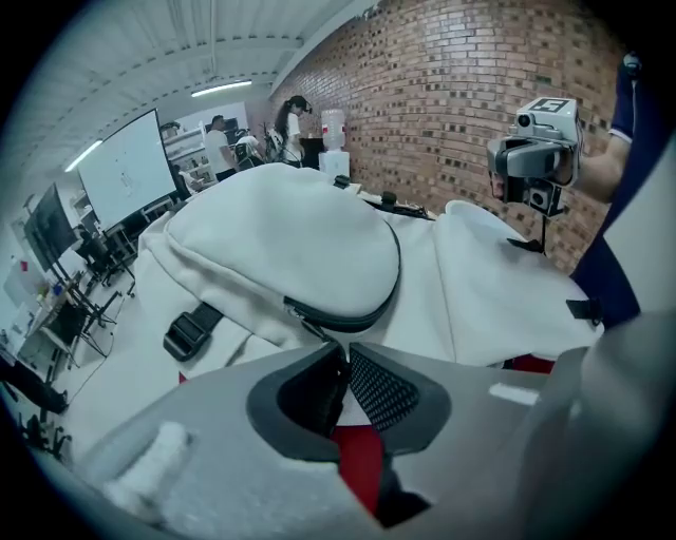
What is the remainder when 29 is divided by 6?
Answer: The remainder is five.
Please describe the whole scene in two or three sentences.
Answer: In the foreground, the dark-tipped jaws of a grey gripper are positioned before a pale bag with black fittings, while a person's arm at the right holds up another grey device. Behind the bag is a room with a brick wall, a large white screen, office furniture and a water dispenser. Several people are in the background.
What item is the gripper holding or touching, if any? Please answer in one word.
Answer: Bag
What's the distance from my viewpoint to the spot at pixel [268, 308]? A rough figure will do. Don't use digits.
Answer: fourteen centimetres
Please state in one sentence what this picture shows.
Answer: A wide-angle view from a gripper shows a pale bag with a dark zipper and a black buckle in a room with a brick wall, where several people are present.
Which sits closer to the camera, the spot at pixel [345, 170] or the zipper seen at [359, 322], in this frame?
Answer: the zipper seen at [359, 322]
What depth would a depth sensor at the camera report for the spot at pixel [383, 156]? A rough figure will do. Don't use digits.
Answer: one hundred thirty-four centimetres
